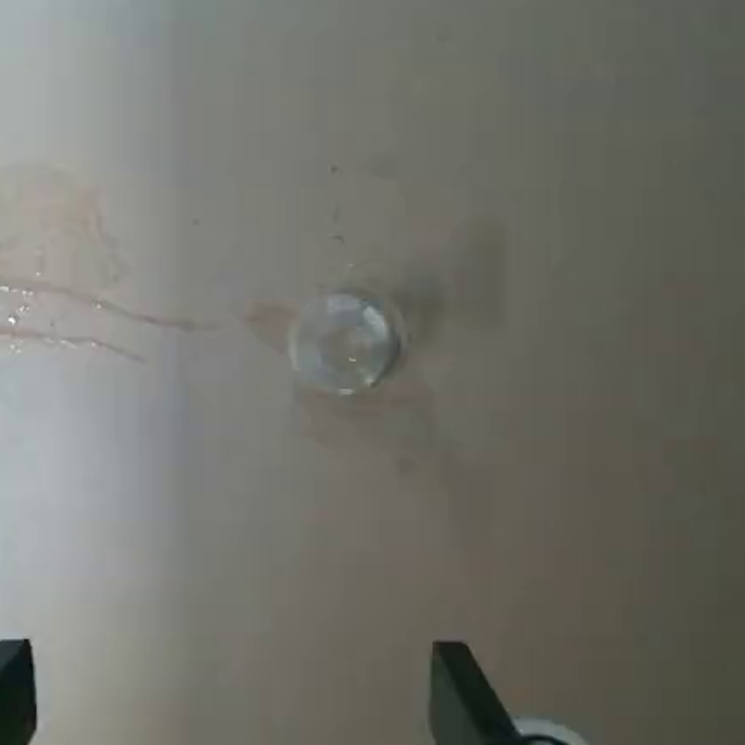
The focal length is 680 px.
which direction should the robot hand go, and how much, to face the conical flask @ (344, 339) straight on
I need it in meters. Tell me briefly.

0.066 meters right and 0.068 meters up, roughly.

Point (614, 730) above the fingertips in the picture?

No.

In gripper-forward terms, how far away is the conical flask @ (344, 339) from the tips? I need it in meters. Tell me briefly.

0.431 meters or so.

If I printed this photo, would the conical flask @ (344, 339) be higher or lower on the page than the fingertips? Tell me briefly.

In the photo, the conical flask @ (344, 339) appears higher than the fingertips.

